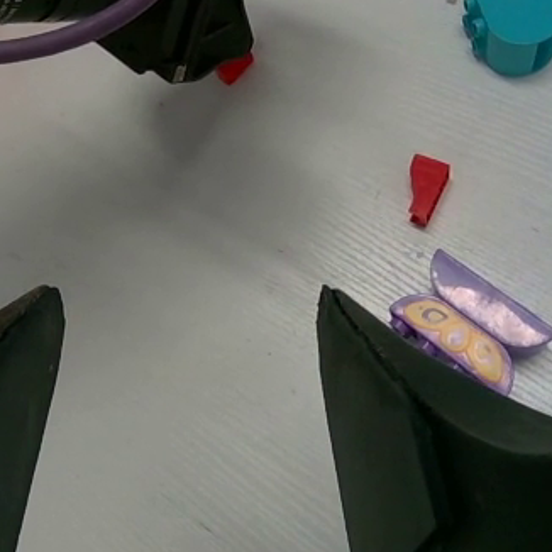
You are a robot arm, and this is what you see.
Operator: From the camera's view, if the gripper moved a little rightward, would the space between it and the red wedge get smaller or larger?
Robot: smaller
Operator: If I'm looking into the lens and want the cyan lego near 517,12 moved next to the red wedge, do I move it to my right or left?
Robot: right
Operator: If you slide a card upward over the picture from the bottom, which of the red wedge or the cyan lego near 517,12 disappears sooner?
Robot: the red wedge
